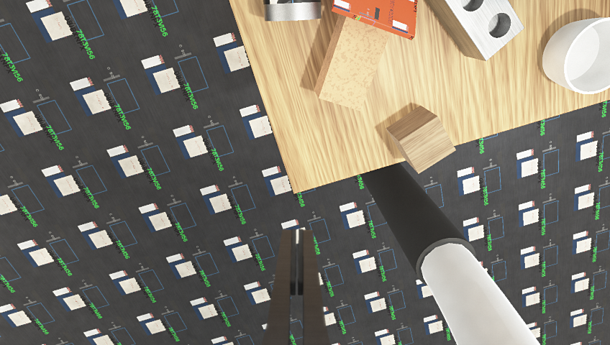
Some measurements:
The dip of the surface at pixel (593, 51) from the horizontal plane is 0 degrees.
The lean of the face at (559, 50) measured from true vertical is 5 degrees.
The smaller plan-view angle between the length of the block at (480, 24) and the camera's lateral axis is 47 degrees.
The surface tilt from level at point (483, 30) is 0 degrees.
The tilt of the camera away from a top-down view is 25 degrees.
